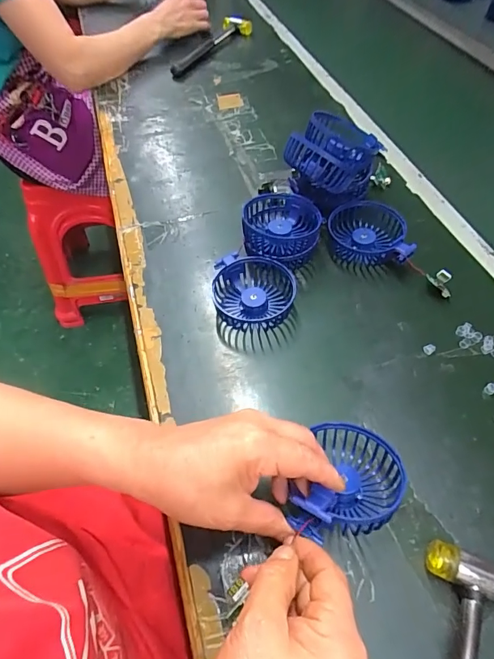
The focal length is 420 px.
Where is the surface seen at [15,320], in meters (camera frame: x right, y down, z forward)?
(-0.743, -0.030, 1.339)

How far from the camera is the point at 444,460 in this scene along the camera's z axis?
0.36 meters

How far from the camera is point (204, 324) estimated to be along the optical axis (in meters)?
0.45

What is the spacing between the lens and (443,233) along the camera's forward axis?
1.697ft

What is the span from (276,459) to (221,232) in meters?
0.33

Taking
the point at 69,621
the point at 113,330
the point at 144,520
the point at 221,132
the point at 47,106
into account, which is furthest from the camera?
the point at 113,330

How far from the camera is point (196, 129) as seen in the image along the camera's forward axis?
0.67 meters

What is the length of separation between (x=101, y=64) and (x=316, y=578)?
88.8 cm

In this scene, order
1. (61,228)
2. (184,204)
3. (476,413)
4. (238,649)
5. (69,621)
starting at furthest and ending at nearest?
(61,228)
(184,204)
(476,413)
(69,621)
(238,649)

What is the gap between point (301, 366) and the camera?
0.42m

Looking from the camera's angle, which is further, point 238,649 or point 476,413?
point 476,413

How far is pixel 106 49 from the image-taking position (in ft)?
2.48

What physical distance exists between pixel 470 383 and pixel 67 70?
2.562 feet

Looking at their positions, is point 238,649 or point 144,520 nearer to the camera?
point 238,649

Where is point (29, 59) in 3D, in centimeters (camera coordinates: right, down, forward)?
(-38.3, -47.3, 73.3)

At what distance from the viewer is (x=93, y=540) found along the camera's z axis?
15.77 inches

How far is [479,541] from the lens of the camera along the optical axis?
320 mm

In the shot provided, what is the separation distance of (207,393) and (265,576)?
19.3 cm

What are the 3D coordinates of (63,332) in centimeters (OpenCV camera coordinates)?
(-57.2, 1.0, 129.9)

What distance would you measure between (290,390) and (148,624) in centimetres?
25.1

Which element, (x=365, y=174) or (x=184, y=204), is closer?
(x=365, y=174)

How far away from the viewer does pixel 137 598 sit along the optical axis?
391 millimetres

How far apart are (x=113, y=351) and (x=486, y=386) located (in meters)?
1.09
